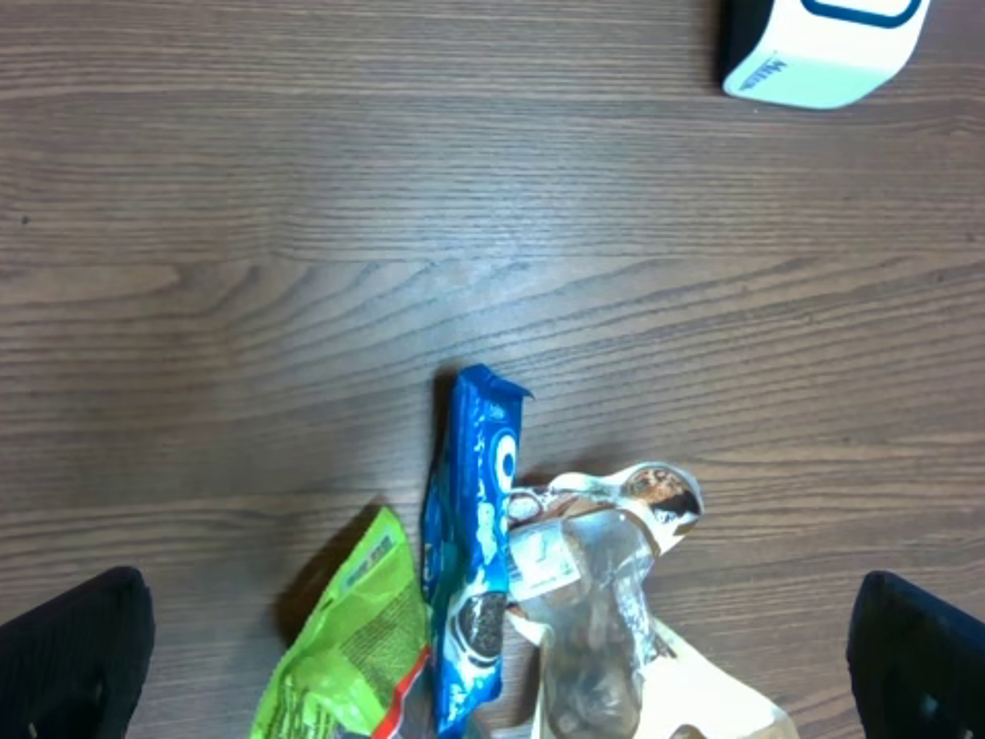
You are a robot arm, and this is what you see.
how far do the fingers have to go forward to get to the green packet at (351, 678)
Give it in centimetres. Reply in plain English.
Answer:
The approach-axis offset between the TCP and the green packet at (351, 678) is 14.2cm.
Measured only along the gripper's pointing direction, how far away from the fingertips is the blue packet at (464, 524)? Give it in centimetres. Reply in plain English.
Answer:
The remaining forward travel before the fingers are even with the blue packet at (464, 524) is 19.7cm.
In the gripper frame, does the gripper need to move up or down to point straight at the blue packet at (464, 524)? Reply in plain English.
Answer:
To aim directly at the blue packet at (464, 524), the end effector must shift, in its own frame, down.
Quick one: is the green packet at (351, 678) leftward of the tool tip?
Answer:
yes
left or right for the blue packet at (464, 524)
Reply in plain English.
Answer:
The lateral correction needed for the blue packet at (464, 524) is to the left.
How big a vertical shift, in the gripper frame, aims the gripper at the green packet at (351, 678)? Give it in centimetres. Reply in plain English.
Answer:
To line the gripper up with the green packet at (351, 678) in its own frame, it must move 19.0cm down.
